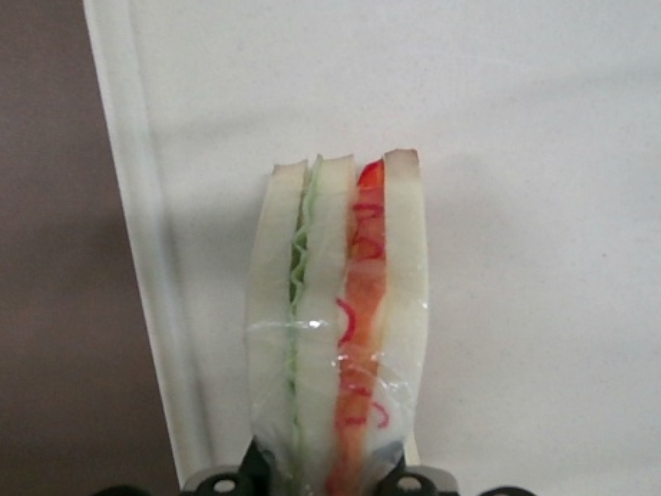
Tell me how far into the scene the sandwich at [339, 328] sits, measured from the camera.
12.8 centimetres
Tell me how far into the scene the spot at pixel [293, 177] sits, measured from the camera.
16.2 centimetres
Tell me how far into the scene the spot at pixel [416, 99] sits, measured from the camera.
20.2 centimetres
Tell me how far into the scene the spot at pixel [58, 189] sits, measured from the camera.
22.4 centimetres
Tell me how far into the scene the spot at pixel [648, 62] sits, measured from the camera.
19.1 centimetres
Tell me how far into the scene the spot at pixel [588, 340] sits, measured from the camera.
21.1 centimetres
